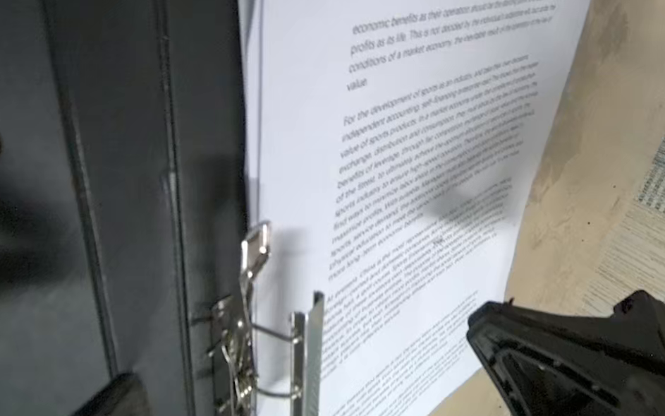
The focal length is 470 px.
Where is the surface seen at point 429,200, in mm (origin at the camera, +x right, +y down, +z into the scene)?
(45, -4, 213)

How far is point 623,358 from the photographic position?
188mm

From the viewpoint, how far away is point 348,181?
0.534 feet

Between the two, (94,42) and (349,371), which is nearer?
(94,42)

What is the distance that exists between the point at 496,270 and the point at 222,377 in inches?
8.70

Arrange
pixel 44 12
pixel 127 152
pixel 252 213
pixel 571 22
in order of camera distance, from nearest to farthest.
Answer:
pixel 44 12 → pixel 127 152 → pixel 252 213 → pixel 571 22

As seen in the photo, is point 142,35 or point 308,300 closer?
point 142,35

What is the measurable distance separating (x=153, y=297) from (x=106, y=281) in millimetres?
15

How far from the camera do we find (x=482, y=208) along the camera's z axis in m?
0.258

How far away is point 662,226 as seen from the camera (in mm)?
714

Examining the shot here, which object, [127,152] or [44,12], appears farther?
[127,152]

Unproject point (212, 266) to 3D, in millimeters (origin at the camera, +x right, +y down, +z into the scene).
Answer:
(-32, 14, 141)

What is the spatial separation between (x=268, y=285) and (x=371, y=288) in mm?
63

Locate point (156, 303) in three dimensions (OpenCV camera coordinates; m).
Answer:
(-0.044, 0.022, 0.134)

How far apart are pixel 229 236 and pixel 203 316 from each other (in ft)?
0.082

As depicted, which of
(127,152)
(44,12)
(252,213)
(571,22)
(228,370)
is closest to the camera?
(44,12)

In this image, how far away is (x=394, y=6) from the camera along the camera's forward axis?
137 millimetres

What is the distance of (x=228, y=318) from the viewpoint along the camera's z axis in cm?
15.6

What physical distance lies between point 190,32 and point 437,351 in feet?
0.858

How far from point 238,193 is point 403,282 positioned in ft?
0.393

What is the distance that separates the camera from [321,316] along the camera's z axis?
0.192 meters

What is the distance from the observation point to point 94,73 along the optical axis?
0.096 metres

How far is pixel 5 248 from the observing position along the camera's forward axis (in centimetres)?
10.2
